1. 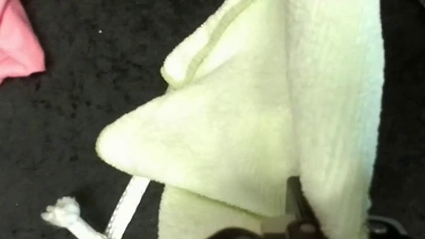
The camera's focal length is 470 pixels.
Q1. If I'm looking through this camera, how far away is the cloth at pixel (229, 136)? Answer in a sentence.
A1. Measured from the camera, the cloth at pixel (229, 136) is 18.2 centimetres away.

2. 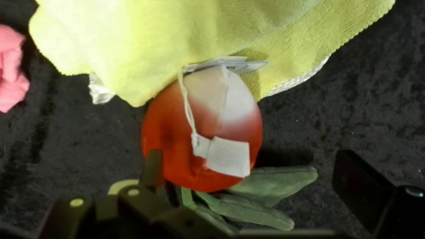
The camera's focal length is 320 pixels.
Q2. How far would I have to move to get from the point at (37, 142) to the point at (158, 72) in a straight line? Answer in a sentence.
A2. The straight-line distance between the point at (37, 142) and the point at (158, 72) is 16.1 centimetres.

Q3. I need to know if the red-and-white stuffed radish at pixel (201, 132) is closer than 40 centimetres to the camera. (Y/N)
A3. Y

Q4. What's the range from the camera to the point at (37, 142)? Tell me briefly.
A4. The depth of the point at (37, 142) is 26.8 centimetres.

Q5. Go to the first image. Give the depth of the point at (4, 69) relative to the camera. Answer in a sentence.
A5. The estimated depth of the point at (4, 69) from the camera is 31.5 centimetres.

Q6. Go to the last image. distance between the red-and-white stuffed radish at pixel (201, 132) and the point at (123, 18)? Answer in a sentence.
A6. The direct distance between the red-and-white stuffed radish at pixel (201, 132) and the point at (123, 18) works out to 7.4 centimetres.

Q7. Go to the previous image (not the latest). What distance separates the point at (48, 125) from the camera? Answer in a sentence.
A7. From the lens, the point at (48, 125) is about 33.9 centimetres away.

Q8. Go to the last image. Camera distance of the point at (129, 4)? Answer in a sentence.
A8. The range from the camera to the point at (129, 4) is 14.5 centimetres.

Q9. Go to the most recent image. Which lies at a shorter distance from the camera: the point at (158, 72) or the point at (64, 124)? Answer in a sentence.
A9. Of the point at (158, 72) and the point at (64, 124), the lower depth value goes to the point at (158, 72).

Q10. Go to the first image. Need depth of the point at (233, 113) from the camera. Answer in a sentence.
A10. The range from the camera to the point at (233, 113) is 18.1 centimetres.

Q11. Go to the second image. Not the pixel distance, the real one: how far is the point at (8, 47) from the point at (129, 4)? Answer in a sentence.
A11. Between the point at (8, 47) and the point at (129, 4), the distance is 11.6 centimetres.

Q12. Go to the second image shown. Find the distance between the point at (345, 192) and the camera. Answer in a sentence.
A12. From the lens, the point at (345, 192) is about 15.3 centimetres away.

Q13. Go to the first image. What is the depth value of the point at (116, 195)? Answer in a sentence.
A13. The estimated depth of the point at (116, 195) from the camera is 34.9 centimetres.

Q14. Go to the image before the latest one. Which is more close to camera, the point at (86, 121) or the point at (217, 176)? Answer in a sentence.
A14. Comparing the point at (86, 121) with the point at (217, 176), the nearer to the camera is the point at (217, 176).

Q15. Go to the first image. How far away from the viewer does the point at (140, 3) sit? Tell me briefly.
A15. The depth of the point at (140, 3) is 32.6 centimetres.

